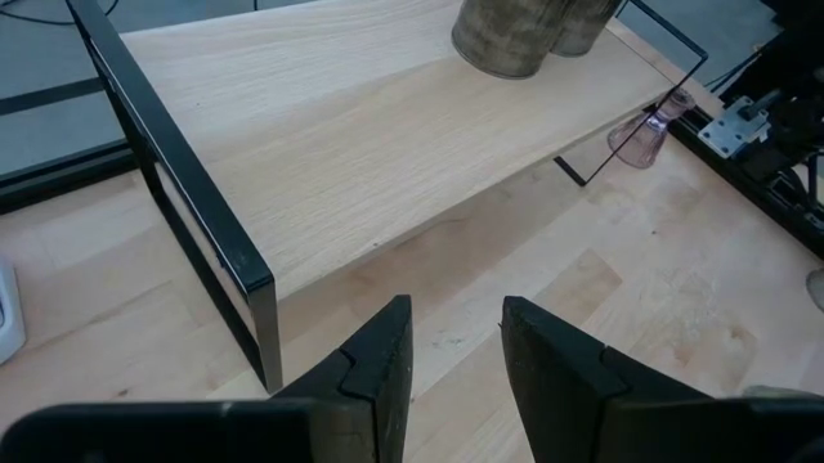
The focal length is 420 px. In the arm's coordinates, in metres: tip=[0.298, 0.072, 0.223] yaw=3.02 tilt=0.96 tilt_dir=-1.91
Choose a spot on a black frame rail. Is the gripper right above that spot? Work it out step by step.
Black frame rail: at (156, 139)
Where the gripper would land: (334, 435)
Error right in the image ≈ -0.108 m
Error up in the image ≈ 0.087 m
Image right, in the arm's axes = (cos(yaw), sin(yaw)) = (cos(3.02), sin(3.02)) = (-0.993, 0.121)
Image up, in the arm's axes = (-sin(yaw), cos(yaw)) = (-0.121, -0.993)
Move = error right * image right + error up * image up = -0.108 * (-0.993, 0.121) + 0.087 * (-0.121, -0.993) = (0.097, -0.099) m
Target = tip + move = (0.298, 0.072) + (0.097, -0.099) = (0.395, -0.027) m
Length of the move = sqrt(0.097^2 + (-0.099)^2) = 0.139 m
Lined up (within 0.02 m)? 0.139 >= 0.02, so no
